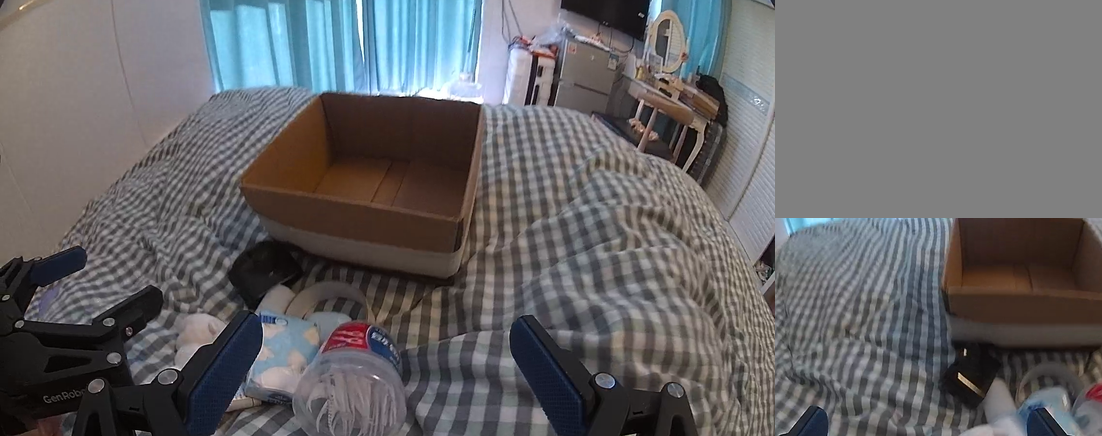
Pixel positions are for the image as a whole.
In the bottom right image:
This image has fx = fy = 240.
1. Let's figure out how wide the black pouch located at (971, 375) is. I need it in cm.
4.8 centimeters
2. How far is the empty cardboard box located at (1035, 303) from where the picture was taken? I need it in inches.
8.6 inches
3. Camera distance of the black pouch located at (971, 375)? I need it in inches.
9.7 inches
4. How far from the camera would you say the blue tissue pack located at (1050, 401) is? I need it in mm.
227 millimeters
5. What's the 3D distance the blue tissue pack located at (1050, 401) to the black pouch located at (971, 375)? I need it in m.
0.091 meters
